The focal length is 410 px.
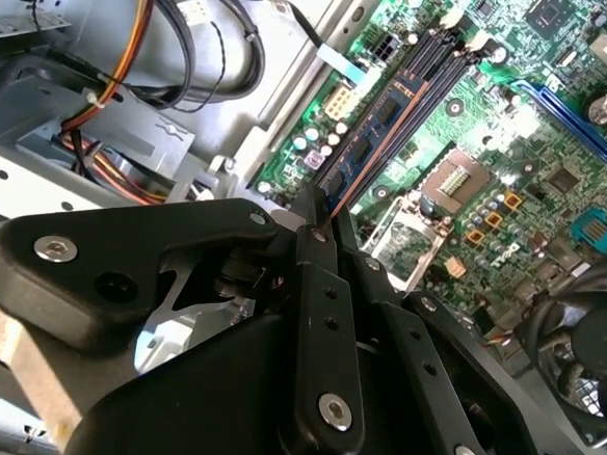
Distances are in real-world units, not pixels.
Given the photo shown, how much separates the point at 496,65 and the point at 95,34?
250 millimetres

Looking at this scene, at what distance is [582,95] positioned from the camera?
26.7 cm

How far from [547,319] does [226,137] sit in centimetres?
26.0

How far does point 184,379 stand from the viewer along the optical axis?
0.209 ft

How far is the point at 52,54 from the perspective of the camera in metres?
0.212

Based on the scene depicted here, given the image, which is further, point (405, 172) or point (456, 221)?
point (456, 221)

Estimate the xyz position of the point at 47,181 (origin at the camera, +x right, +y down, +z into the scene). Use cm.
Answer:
(-8.2, -1.5, 13.0)

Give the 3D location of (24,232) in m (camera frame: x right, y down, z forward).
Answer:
(-0.047, 0.001, 0.068)

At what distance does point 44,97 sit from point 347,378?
22.4cm

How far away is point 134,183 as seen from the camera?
0.277 m

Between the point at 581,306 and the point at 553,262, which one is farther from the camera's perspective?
the point at 553,262

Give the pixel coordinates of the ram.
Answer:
(379, 131)

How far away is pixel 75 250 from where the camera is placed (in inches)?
2.79

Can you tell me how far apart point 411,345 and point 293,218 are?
0.200 feet

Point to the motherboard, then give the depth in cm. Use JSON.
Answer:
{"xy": [522, 152], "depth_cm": 28.6}

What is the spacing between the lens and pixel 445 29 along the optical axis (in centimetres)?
23.2

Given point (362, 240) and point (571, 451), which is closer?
point (571, 451)

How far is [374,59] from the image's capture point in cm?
24.9

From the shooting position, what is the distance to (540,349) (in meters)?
0.280
